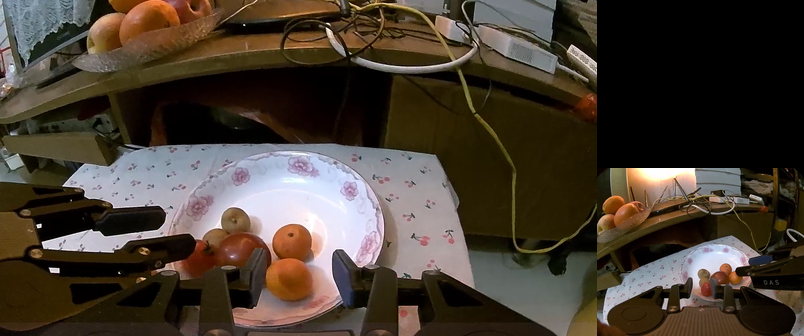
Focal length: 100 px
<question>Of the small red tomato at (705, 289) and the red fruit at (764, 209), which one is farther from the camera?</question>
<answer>The red fruit.</answer>
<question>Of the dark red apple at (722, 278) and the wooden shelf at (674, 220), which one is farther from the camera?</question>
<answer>The wooden shelf.</answer>
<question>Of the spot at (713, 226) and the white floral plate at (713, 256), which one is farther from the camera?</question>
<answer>The spot at (713, 226).</answer>
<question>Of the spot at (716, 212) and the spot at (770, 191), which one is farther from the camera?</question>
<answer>The spot at (770, 191).</answer>
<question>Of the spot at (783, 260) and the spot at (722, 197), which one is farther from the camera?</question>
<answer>The spot at (722, 197).</answer>
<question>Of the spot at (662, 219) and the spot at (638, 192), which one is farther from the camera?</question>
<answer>The spot at (638, 192).</answer>
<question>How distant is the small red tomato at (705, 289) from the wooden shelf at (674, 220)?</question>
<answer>213 mm.</answer>
